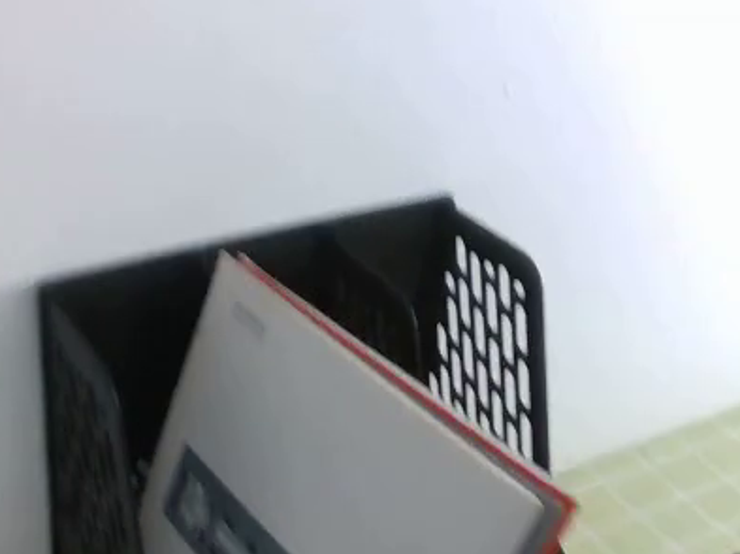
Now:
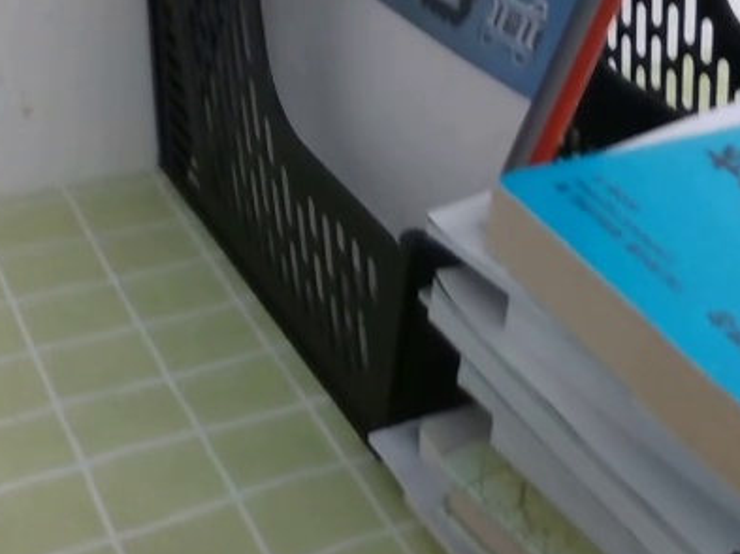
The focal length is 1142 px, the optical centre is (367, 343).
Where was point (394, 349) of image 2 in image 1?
out of view
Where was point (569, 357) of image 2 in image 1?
out of view
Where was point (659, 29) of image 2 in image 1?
hidden
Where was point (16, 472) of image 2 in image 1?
out of view
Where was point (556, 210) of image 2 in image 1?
out of view
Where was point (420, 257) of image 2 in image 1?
out of view
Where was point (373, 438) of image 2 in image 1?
out of view
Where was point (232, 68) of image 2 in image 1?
out of view
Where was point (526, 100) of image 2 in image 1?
out of view
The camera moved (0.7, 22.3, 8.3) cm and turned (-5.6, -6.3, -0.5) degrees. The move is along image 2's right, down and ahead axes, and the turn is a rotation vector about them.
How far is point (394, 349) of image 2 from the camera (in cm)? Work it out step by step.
Match in image 1: out of view, so can't triangulate
Depth: about 43.2 cm
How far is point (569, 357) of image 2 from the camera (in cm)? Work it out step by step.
Match in image 1: out of view, so can't triangulate
Depth: about 34.6 cm
